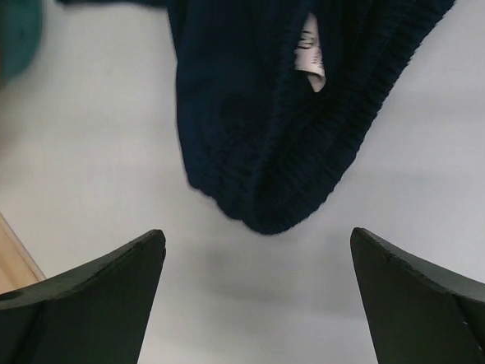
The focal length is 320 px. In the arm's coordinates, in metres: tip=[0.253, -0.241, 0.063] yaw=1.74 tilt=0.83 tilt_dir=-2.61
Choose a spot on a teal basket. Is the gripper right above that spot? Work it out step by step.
Teal basket: pixel (17, 16)
Where the gripper would land: (280, 224)
Error right in the image ≈ -0.189 m
Error up in the image ≈ 0.137 m
Image right, in the arm's axes = (cos(yaw), sin(yaw)) = (cos(1.74), sin(1.74)) = (-0.168, 0.986)
Image up, in the arm's axes = (-sin(yaw), cos(yaw)) = (-0.986, -0.168)
Move = error right · image right + error up · image up = -0.189 · (-0.168, 0.986) + 0.137 · (-0.986, -0.168) = (-0.103, -0.209) m
Target = tip + move = (0.253, -0.241) + (-0.103, -0.209) = (0.150, -0.450) m
Distance to move = √((-0.103)² + (-0.209)²) = 0.233 m
Lined up (within 0.02 m)? 0.233 ≥ 0.02, so no
